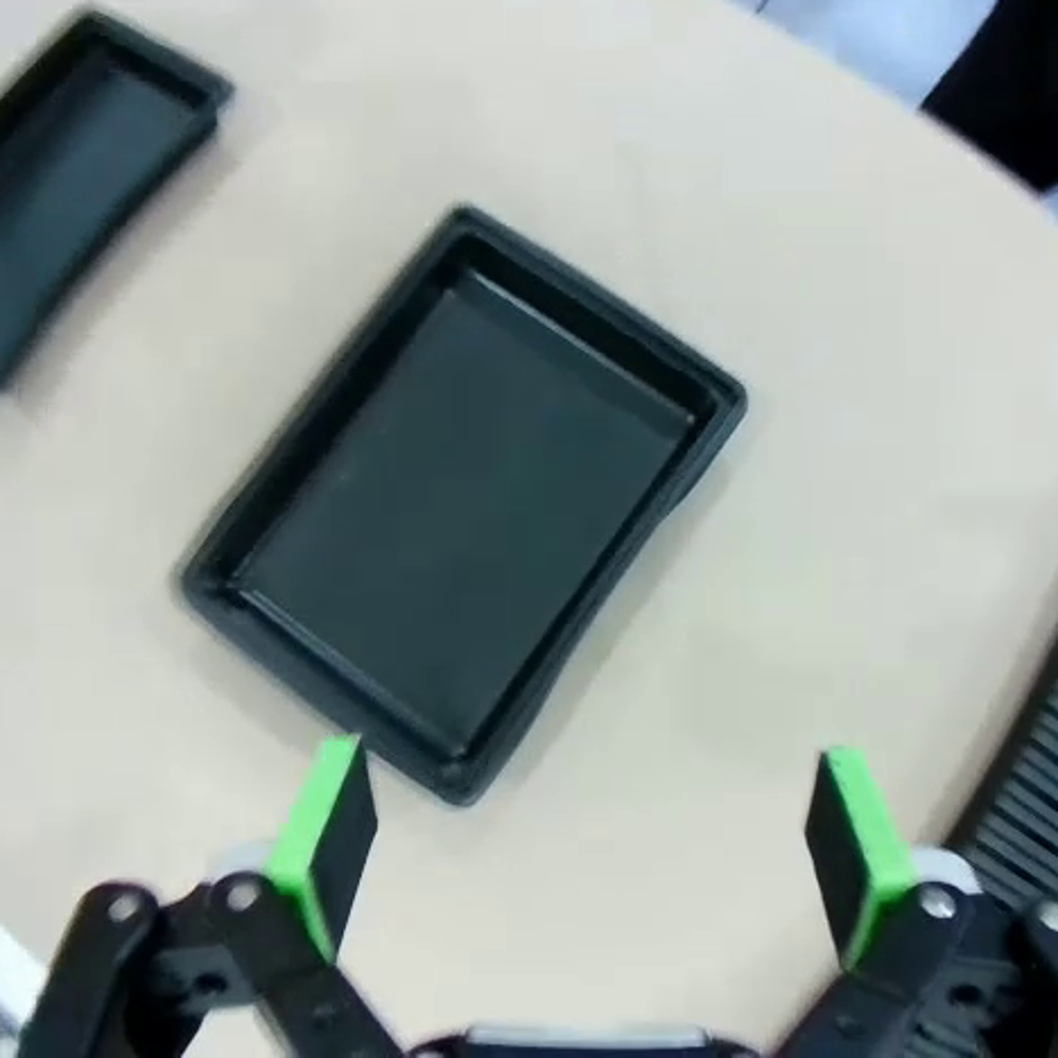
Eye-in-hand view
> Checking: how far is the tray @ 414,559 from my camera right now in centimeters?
about 31.1cm
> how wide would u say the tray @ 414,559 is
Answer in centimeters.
about 13.2cm
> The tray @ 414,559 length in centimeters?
about 18.6cm
